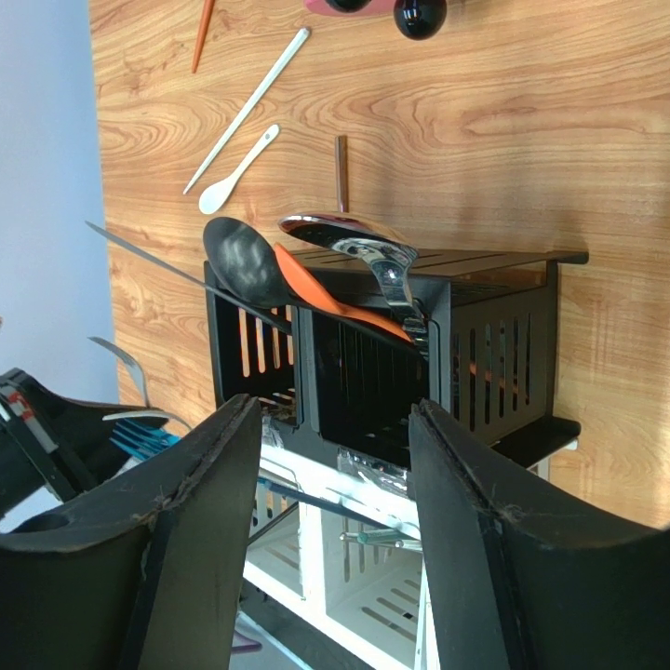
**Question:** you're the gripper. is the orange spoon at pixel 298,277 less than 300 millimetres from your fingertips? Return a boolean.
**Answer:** true

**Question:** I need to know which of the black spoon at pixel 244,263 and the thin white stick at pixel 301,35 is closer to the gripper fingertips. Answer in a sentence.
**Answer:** Between the black spoon at pixel 244,263 and the thin white stick at pixel 301,35, the closer to the fingers is the black spoon.

